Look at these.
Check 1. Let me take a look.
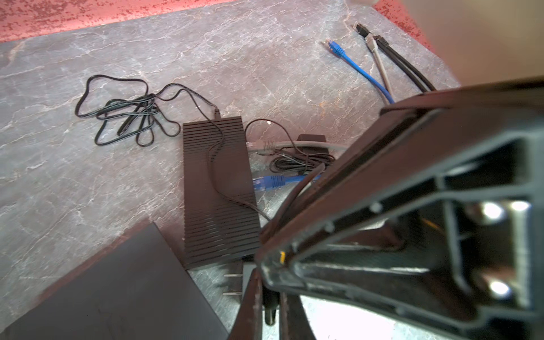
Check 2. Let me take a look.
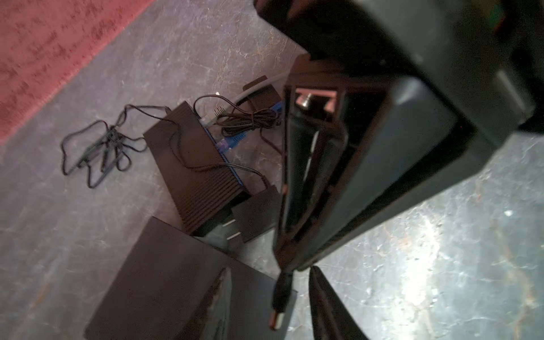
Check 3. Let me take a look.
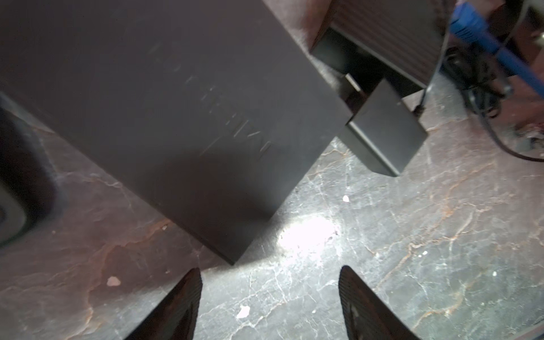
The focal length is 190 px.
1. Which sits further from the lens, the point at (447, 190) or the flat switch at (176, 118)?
point at (447, 190)
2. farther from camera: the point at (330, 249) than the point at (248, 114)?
Yes
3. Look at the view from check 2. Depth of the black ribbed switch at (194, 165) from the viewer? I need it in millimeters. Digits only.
210
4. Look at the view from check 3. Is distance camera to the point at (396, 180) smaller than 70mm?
No
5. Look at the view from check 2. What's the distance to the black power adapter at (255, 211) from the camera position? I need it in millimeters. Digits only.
184
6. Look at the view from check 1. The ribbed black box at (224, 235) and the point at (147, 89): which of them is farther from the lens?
point at (147, 89)
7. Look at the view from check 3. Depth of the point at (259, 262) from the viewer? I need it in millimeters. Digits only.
130
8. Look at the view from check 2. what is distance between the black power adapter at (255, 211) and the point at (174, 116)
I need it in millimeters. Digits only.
156
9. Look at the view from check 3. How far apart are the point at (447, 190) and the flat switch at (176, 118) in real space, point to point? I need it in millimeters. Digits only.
218
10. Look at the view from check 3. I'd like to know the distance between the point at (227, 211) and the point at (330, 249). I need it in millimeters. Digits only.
89
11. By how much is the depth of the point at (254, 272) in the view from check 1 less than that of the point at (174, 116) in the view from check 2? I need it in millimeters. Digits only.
153
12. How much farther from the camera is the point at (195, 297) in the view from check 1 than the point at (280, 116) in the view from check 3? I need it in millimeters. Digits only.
49
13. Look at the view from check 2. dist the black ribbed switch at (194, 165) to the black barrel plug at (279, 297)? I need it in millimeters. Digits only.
160
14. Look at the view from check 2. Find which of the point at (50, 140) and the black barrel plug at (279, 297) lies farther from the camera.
point at (50, 140)
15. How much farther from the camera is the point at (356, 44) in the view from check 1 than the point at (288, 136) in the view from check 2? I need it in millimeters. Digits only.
313
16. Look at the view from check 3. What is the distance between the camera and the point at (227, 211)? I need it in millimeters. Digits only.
97
